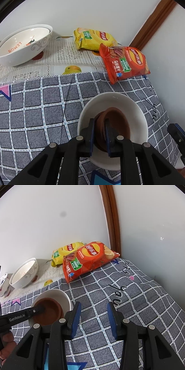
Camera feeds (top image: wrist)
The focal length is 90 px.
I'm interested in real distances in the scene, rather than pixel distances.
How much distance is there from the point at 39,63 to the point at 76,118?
6.90 inches

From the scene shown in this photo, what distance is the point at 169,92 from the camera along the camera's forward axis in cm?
31.0

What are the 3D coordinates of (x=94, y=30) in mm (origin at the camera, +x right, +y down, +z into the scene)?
(4, -227, 265)

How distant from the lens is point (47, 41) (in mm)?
182

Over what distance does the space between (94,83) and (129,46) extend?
430 millimetres

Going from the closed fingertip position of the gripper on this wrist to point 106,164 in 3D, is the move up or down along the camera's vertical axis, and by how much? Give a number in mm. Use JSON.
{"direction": "down", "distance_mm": 50}

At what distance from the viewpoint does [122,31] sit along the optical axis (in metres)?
0.36

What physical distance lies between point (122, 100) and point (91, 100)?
0.195 ft

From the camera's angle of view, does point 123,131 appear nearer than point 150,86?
Yes

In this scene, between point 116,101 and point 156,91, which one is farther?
point 156,91

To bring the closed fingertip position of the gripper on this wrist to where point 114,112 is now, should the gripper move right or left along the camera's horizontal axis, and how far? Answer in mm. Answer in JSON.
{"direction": "right", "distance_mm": 22}

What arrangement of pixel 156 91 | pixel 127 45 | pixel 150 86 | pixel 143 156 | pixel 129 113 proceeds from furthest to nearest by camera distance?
pixel 127 45, pixel 156 91, pixel 150 86, pixel 129 113, pixel 143 156

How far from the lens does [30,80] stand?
0.525 feet

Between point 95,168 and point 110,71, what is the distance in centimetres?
21.5

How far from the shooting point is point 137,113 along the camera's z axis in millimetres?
142

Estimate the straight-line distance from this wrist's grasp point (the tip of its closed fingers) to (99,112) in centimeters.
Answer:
1.9

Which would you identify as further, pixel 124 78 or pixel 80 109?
pixel 124 78

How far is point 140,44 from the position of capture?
40.1 centimetres

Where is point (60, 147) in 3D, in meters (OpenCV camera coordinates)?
(-0.031, 0.050, 0.066)

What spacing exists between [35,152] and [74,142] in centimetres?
10.6

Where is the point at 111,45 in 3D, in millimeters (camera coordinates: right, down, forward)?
(64, -172, 280)

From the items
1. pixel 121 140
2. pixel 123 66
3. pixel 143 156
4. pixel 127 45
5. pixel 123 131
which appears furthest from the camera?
pixel 127 45

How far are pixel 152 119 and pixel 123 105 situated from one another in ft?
0.42

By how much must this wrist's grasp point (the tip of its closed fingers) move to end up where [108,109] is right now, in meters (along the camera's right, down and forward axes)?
(0.012, -0.021, -0.011)

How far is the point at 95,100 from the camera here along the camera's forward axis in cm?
12.7

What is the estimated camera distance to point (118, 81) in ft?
0.81

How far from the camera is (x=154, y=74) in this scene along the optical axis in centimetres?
38.5
